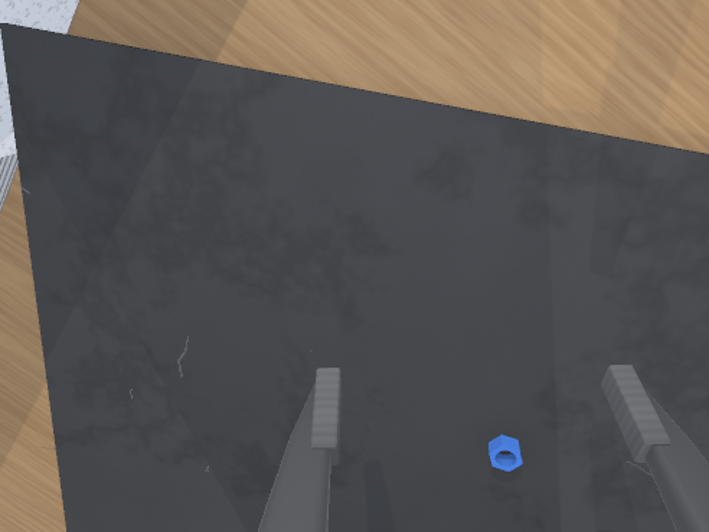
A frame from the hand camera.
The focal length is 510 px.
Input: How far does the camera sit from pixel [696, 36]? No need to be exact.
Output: About 5 inches from the camera.
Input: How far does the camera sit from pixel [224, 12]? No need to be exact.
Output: About 5 inches from the camera.
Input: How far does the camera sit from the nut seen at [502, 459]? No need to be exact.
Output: About 7 inches from the camera.
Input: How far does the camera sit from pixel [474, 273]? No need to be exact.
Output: About 6 inches from the camera.
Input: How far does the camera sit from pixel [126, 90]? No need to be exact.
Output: About 6 inches from the camera.
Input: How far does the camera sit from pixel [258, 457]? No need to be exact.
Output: About 8 inches from the camera.
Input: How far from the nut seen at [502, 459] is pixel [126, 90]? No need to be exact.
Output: About 6 inches.
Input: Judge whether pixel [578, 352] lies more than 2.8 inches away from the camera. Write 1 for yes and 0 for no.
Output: 1
